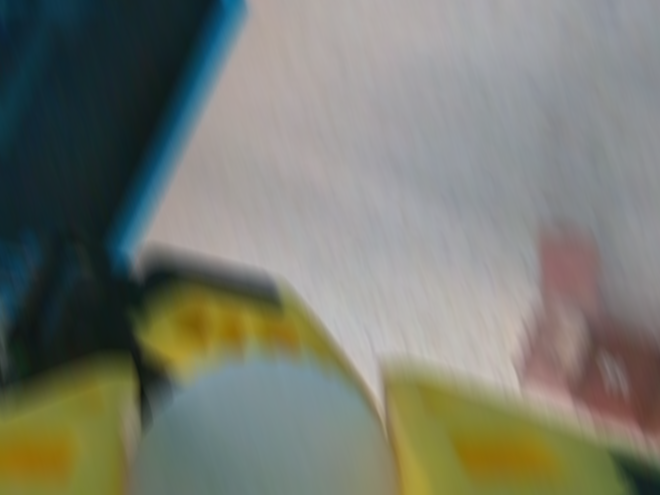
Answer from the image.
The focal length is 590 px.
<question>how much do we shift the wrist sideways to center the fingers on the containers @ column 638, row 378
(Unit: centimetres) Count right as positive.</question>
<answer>15.9</answer>
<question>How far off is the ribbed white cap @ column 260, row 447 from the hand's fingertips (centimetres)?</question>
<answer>2.0</answer>
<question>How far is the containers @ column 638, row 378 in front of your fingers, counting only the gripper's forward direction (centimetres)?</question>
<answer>11.6</answer>
